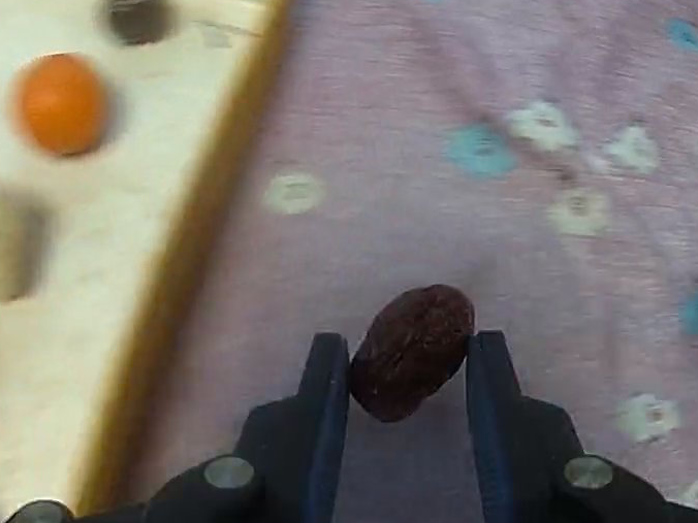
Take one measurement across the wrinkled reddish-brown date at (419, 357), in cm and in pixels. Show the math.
Real span: about 1.9 cm
Edge pixels: (376, 314), (445, 383)
Apparent span = sqrt((445 - 376)^2 + (383 - 314)^2) = 98 px
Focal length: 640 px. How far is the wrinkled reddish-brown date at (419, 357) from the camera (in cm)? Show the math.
Distance from the camera = focal length * real span / apparent span = 640 * 1.9 / 98 = 12.4 cm
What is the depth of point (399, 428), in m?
0.18
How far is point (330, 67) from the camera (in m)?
0.25
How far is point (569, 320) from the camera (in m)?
0.20
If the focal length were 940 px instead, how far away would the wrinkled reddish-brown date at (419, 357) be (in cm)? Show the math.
Distance from the camera = focal length * real span / apparent span = 940 * 1.9 / 98 = 18.2 cm
